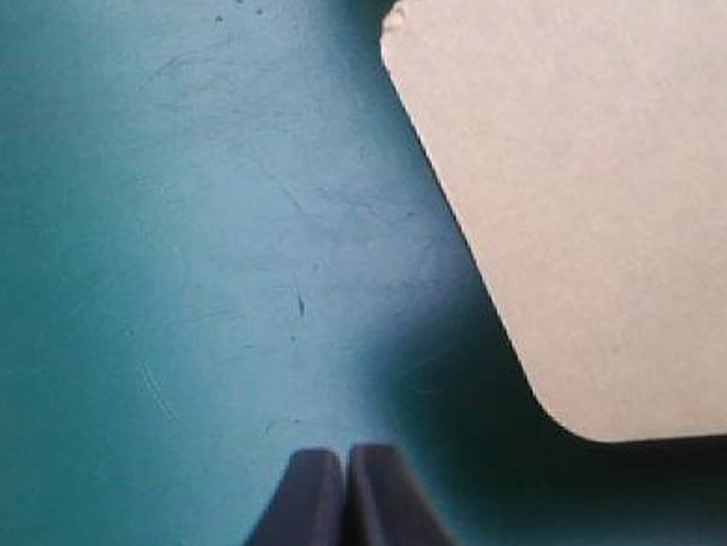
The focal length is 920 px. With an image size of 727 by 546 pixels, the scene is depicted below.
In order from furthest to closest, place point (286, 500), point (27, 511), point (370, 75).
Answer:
1. point (370, 75)
2. point (27, 511)
3. point (286, 500)

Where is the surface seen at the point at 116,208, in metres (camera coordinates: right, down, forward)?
(-0.088, -0.023, 0.329)

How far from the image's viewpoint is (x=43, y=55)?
1.202 feet

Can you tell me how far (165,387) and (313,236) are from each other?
75 millimetres

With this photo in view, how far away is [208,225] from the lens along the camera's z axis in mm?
327

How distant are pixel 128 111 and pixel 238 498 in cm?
16.0

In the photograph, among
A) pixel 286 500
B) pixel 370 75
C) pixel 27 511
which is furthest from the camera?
pixel 370 75

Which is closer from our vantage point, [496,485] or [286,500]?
[286,500]

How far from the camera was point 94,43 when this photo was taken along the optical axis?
37.1cm

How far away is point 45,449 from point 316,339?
91mm

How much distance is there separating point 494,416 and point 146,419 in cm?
10.9

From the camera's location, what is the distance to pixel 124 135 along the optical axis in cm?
34.6

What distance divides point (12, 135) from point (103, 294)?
8.0 cm

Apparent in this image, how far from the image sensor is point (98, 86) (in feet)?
1.18

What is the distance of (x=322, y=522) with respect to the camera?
0.09 meters

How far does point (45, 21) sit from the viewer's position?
0.38m

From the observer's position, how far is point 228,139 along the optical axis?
348 mm

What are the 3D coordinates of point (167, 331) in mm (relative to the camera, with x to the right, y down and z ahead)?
(-65, 20, 304)

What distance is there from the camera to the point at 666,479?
11.29 inches

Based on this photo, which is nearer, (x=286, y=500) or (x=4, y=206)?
(x=286, y=500)

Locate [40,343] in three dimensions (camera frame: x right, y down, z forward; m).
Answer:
(-0.105, 0.023, 0.299)

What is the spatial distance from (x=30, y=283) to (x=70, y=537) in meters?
0.09

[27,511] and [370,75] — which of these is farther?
[370,75]
